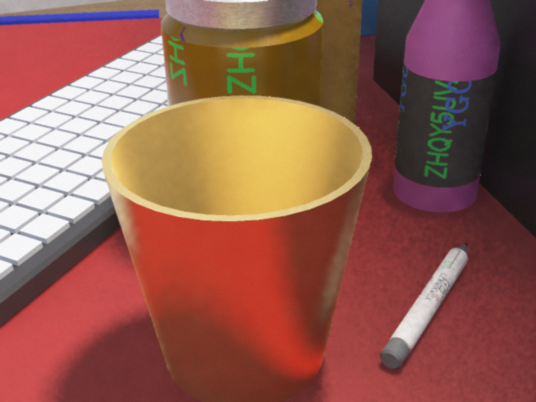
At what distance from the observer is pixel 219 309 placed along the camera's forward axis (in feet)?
0.775

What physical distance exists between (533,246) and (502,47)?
0.100 meters

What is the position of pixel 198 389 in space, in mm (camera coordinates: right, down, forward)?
(-25, 69, 270)

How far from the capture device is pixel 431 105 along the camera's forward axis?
1.168 feet

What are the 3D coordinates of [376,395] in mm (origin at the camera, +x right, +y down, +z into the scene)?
(41, 73, 275)

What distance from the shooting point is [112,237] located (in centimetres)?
36.8

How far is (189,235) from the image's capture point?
0.218 meters

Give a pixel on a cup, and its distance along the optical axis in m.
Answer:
[239, 271], 0.225 m

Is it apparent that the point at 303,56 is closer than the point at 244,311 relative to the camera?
No

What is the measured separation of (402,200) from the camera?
39.4cm

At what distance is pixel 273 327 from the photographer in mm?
244

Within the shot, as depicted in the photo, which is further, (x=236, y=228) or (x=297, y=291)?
(x=297, y=291)

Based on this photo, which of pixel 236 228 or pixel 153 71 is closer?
pixel 236 228

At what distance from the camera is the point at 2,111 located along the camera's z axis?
50.1cm

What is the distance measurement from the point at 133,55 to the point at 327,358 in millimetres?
327

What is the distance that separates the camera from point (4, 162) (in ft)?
1.317

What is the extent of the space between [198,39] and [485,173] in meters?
0.184

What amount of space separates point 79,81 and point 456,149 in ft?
0.874
